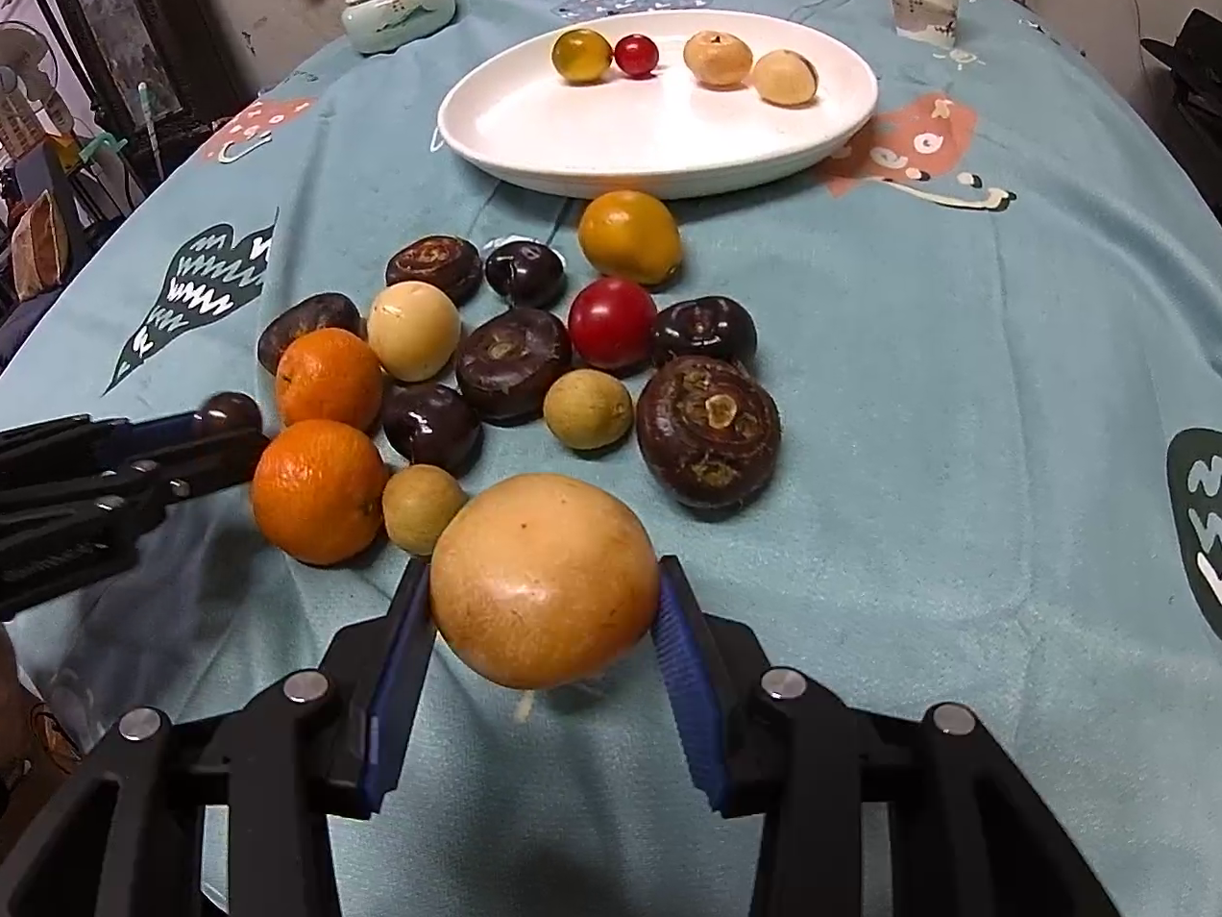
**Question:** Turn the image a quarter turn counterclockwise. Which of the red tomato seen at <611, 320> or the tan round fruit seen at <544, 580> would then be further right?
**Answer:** the tan round fruit

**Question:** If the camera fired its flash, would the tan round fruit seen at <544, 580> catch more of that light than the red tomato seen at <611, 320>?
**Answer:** yes

